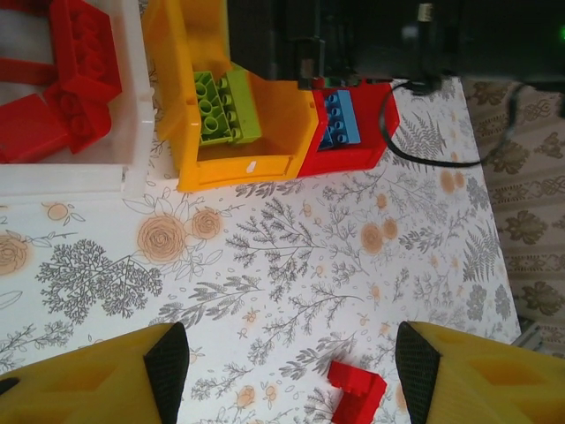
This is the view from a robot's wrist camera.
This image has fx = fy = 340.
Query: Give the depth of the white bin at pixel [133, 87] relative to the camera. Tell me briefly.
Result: Looks like 21.7 centimeters.
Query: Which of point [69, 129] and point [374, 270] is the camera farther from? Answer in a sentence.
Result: It's point [374, 270].
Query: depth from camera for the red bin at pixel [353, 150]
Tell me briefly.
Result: Roughly 37.7 centimeters from the viewpoint.
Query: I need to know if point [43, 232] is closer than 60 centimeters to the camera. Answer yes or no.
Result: Yes.
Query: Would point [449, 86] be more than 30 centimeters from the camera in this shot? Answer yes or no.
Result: Yes.
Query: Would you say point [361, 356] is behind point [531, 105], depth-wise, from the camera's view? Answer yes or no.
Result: No.
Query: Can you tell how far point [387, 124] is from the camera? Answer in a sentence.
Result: It's 37.2 centimeters away.
